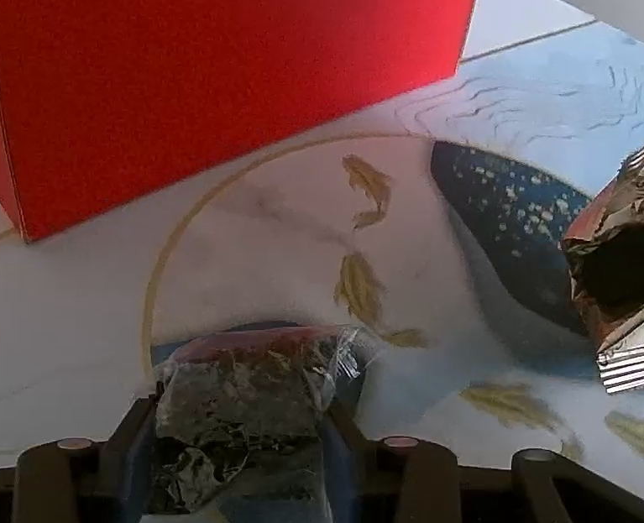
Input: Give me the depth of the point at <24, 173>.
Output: 20.9 cm
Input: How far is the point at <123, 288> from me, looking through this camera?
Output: 22.4 cm
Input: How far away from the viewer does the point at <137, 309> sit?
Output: 21.8 cm
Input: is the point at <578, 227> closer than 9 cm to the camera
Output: No
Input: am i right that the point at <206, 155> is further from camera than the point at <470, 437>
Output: Yes
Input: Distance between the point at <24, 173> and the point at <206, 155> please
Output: 8.8 cm
